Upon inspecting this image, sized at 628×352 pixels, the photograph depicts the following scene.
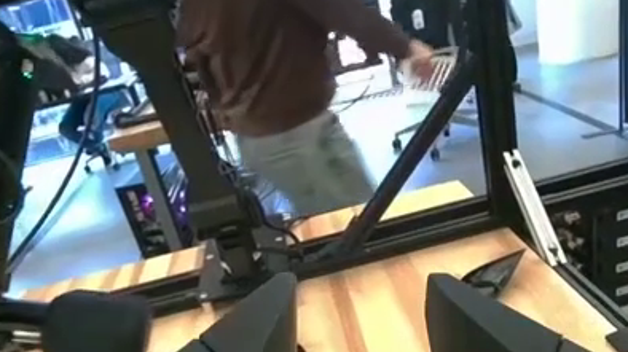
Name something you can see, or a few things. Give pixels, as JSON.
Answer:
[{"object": "person", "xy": [266, 29]}]

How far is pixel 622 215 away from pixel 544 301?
0.251m

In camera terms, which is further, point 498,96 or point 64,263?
point 64,263

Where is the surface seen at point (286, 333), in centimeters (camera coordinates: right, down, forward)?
(-0.5, 2.7, 8.7)

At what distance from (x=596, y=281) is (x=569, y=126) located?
280.1 cm

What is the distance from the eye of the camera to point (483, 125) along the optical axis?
0.652m

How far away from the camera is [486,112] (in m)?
0.639

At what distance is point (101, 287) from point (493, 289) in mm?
586

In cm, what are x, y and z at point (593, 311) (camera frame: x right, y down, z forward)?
(27.9, 13.5, 50.2)

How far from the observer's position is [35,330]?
20.8 cm

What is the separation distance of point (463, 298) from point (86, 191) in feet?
15.221

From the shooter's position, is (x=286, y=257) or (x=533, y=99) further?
(x=533, y=99)

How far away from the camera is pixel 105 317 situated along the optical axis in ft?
0.680

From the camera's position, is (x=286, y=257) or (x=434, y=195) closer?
(x=286, y=257)

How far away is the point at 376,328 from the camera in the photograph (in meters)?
0.555

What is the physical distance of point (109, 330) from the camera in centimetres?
20.5

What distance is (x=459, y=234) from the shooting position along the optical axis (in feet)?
2.253

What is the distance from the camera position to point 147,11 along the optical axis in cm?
47.6
